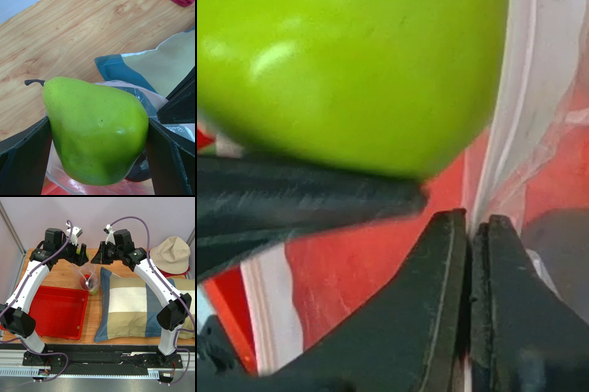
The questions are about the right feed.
viewer distance to the spot at (208, 351) - 0.702 meters
Distance (the spot at (393, 110), the spot at (352, 190)) - 0.016 meters
the spot at (393, 110) vs the spot at (487, 314) closest - the spot at (487, 314)
the spot at (499, 114) camera depth - 0.132 meters
the spot at (352, 190) distance from lens - 0.134 meters
sensor-to-spot at (314, 34) distance - 0.121 meters
the spot at (525, 275) camera depth - 0.109 meters
